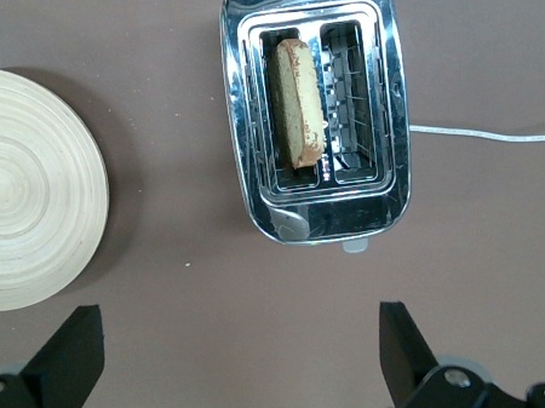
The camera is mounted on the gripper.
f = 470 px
Q: Compared with the jaws, is the toaster at 353,206 on the left or the right?
A: right
Q: How far must the jaws travel forward to reach the level of the toaster at 353,206? In mm, please. Number only.
A: 254
